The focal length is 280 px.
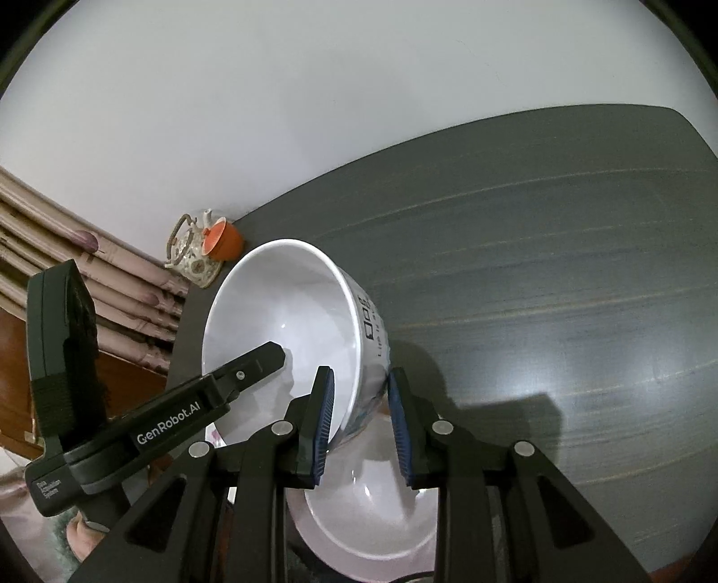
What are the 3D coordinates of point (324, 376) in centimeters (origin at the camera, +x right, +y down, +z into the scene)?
(-1.5, 2.8, 10.7)

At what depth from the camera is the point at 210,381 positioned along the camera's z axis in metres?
0.124

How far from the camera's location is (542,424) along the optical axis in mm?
185

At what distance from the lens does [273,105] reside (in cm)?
34.2

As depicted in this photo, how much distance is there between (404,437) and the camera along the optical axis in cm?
7.8

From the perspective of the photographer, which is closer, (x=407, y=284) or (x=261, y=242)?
(x=407, y=284)

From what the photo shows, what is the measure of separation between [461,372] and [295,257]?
18.8 centimetres

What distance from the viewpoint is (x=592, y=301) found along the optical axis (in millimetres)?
191

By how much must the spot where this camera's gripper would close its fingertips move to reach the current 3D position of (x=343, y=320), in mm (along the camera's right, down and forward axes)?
(-12, -28, 35)

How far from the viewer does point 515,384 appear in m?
0.212

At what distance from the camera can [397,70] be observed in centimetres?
27.4

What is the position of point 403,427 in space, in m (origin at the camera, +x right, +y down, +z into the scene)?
(0.013, 0.037, 0.080)

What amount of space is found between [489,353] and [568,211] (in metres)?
0.180

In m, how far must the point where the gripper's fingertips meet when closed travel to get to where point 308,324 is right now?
0.061

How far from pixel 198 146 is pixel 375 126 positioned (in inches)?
13.87

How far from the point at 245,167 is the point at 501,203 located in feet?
1.561

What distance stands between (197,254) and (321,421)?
0.626m

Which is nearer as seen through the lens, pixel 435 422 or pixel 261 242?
pixel 435 422

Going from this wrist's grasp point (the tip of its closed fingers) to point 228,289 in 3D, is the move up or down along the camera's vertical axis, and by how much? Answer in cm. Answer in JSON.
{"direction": "up", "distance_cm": 4.6}

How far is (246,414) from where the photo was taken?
0.491ft

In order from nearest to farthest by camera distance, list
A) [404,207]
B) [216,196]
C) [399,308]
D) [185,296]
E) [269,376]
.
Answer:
[269,376] → [399,308] → [404,207] → [216,196] → [185,296]

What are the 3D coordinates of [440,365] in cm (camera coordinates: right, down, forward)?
(7.6, 5.7, 25.8)

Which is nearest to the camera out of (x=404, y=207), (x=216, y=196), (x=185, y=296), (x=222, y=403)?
(x=222, y=403)

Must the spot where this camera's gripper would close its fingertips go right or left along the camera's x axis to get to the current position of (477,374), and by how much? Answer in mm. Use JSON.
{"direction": "right", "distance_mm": 105}

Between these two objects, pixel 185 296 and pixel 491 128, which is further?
pixel 185 296

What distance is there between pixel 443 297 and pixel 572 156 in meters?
0.257

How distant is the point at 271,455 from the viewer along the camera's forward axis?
6.4cm
